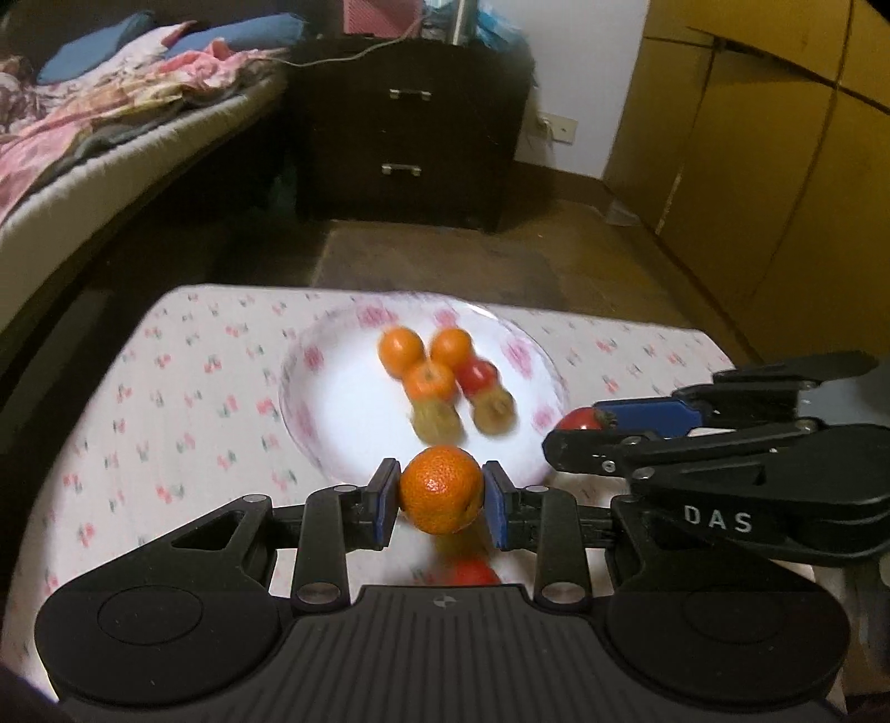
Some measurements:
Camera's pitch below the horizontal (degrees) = 41
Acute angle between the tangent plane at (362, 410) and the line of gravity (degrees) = 87
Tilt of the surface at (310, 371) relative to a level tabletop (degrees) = 43
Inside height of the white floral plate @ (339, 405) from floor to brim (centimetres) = 2.9
